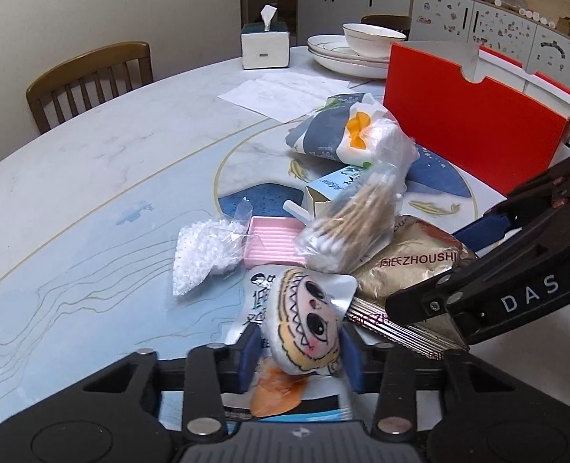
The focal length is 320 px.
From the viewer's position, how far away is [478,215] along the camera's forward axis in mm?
256

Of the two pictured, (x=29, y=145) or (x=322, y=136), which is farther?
(x=29, y=145)

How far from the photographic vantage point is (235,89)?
45.7 cm

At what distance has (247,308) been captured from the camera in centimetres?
19.1

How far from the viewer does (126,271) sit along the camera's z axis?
0.709ft

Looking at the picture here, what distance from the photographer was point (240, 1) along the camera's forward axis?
1141 mm

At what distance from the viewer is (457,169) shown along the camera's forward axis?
30.9 centimetres

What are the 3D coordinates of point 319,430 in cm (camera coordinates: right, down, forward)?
(0.7, 4.0, 5.7)

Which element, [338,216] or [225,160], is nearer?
[338,216]

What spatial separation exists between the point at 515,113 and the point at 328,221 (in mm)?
220

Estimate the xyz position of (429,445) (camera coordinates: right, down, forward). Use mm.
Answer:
(27, 41, 48)

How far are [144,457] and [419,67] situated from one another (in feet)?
1.211

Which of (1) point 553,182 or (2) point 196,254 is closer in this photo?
(1) point 553,182

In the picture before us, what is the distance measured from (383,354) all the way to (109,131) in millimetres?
435

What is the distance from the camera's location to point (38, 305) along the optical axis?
19.1cm

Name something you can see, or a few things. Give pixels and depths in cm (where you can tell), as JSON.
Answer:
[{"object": "bowl", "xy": [360, 46], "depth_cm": 47.7}, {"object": "marble table", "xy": [87, 172], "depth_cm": 31.6}, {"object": "small blue carton", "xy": [338, 189]}, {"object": "tissue box", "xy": [265, 44], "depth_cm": 51.2}, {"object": "red open box", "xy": [473, 120], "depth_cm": 27.4}, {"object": "pink tray", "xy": [273, 241], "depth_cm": 22.4}]

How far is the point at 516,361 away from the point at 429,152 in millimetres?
247

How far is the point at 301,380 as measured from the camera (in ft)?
0.453
